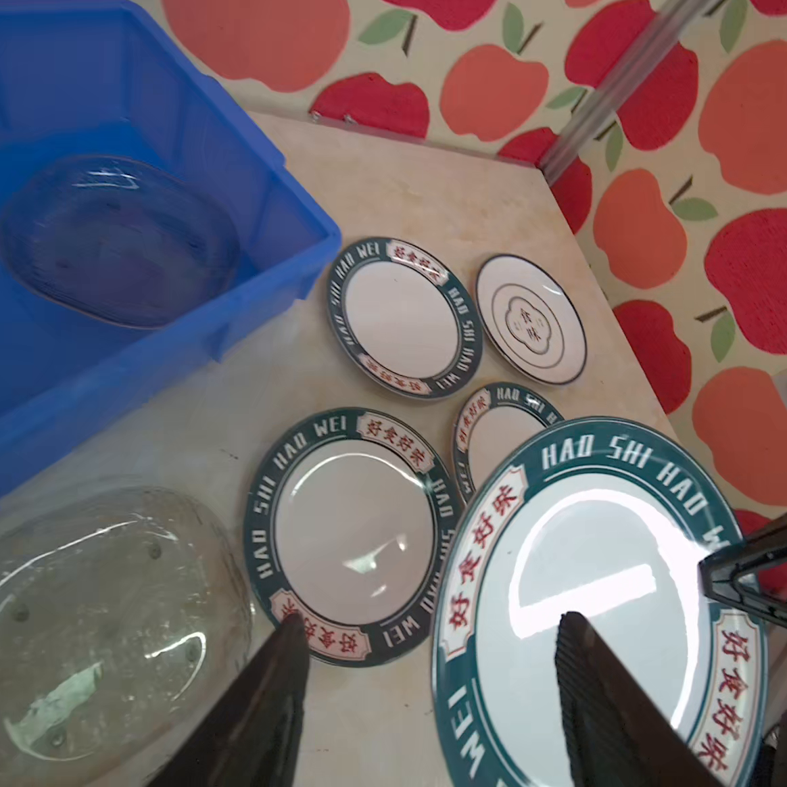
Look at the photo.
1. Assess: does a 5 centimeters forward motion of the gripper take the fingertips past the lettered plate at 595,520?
No
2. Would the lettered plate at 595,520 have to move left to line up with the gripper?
Yes
